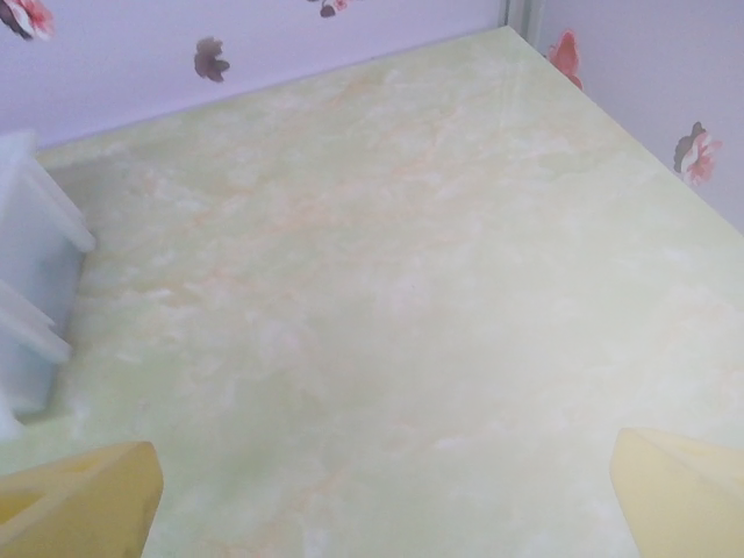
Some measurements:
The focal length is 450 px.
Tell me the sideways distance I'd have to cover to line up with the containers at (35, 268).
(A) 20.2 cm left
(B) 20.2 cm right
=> A
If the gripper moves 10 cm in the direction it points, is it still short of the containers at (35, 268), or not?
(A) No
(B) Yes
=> B
